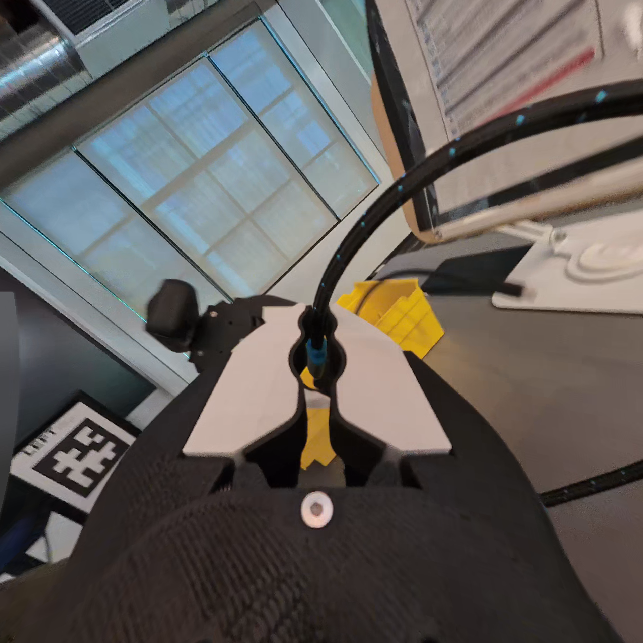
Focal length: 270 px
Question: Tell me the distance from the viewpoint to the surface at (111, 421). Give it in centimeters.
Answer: 82.2

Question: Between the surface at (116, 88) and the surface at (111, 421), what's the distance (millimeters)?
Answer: 3022

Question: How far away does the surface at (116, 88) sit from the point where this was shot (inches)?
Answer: 92.6

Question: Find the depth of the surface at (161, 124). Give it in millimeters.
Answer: 2574

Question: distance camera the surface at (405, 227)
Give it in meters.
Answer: 3.432

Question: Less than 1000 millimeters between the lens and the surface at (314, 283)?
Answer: No.

